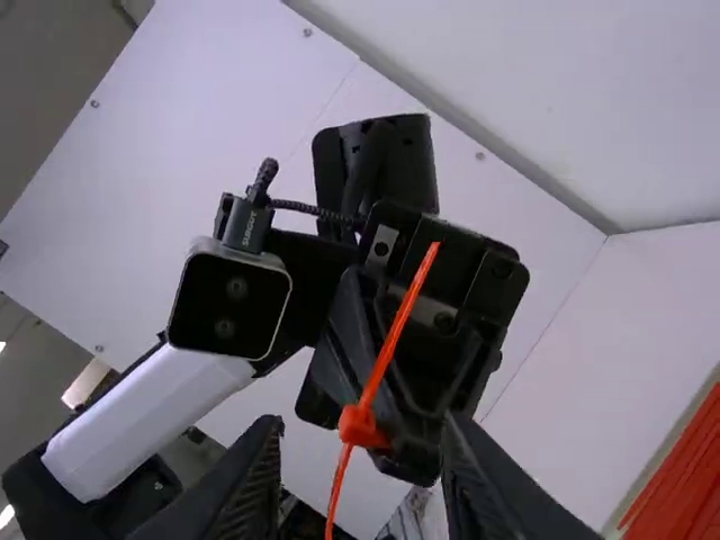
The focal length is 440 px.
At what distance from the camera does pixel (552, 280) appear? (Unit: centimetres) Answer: 85.5 centimetres
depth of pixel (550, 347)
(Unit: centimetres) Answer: 80.0 centimetres
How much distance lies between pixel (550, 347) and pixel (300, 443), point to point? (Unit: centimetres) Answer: 50.2 centimetres
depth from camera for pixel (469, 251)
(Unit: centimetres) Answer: 17.4 centimetres
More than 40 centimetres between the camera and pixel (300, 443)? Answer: yes
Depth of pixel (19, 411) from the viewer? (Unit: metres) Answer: 2.893 metres
